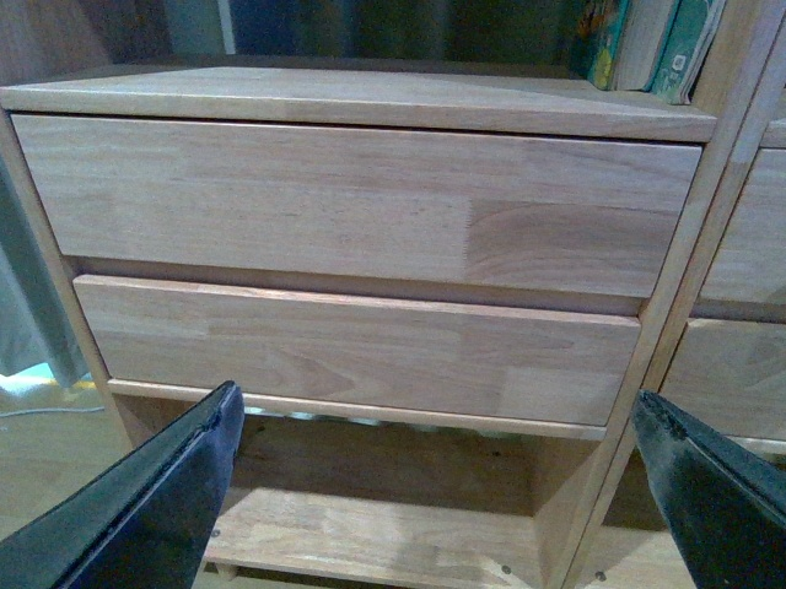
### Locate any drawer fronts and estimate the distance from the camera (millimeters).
[356, 203], 410 millimetres

